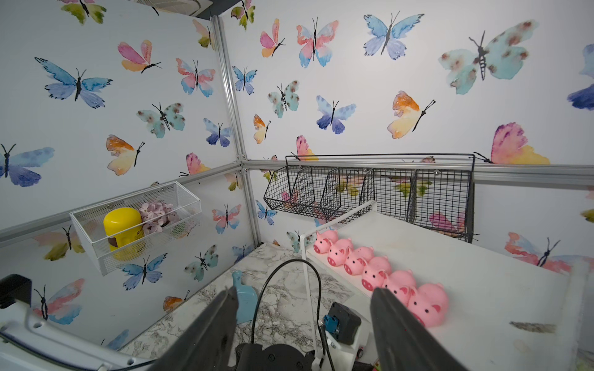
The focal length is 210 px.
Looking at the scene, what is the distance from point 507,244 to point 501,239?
1.4cm

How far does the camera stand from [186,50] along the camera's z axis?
0.766 metres

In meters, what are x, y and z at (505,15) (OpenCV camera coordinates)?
(0.405, -0.309, 0.406)

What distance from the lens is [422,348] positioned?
6.4cm

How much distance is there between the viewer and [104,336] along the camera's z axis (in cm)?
63.4

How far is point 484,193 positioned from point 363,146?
12.28 inches

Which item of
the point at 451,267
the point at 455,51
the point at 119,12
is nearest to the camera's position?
the point at 451,267

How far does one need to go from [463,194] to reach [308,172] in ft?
1.491

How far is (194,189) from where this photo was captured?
2.705 feet

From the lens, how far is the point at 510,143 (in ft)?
1.483

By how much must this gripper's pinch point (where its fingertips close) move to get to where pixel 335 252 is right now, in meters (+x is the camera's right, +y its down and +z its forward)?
(0.055, 0.045, 0.220)

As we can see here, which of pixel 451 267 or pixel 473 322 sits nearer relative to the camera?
pixel 473 322

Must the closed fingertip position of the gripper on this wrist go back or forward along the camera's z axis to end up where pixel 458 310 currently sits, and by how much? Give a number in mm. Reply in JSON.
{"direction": "forward", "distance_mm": 133}

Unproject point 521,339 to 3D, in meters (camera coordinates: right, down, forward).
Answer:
(0.209, 0.136, 0.194)

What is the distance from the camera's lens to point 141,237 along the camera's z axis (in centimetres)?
54.2

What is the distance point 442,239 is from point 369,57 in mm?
464

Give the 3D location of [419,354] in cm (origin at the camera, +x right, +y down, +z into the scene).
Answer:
(3.8, 4.9, 6.5)

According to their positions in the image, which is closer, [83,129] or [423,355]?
[423,355]

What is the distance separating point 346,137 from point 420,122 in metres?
0.204

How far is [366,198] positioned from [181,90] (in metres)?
0.749

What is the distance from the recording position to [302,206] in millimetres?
782

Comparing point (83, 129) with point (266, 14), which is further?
point (266, 14)

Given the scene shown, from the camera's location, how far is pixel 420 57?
0.499m

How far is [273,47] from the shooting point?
0.721 meters

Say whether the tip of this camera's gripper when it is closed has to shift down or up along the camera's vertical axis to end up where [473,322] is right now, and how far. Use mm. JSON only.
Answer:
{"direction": "down", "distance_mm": 83}

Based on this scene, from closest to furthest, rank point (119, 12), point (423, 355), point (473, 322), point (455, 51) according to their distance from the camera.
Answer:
1. point (423, 355)
2. point (473, 322)
3. point (455, 51)
4. point (119, 12)

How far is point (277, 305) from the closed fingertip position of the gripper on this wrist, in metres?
0.672
